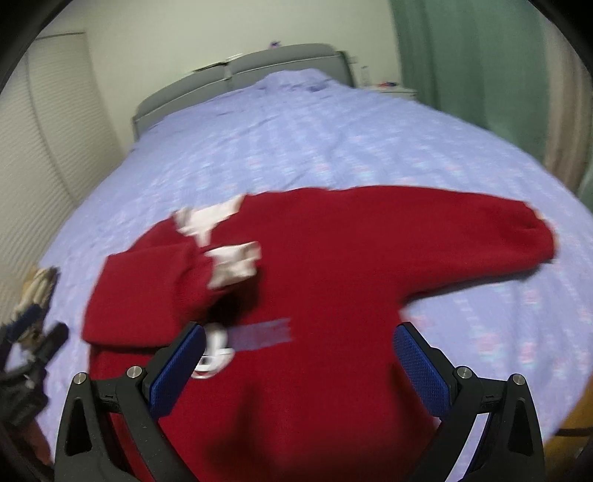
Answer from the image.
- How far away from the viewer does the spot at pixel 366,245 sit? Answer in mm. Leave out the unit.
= 203
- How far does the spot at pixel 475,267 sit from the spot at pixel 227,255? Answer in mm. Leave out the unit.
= 228
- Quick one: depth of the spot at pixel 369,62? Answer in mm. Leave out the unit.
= 1470
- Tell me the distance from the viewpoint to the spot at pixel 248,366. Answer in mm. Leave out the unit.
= 166
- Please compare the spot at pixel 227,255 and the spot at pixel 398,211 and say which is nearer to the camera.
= spot at pixel 227,255
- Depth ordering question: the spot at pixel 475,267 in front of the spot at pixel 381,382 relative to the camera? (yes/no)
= no
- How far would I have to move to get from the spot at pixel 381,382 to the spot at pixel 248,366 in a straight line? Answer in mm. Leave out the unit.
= 103
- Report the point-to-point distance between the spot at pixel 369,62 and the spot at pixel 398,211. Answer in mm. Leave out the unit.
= 2164
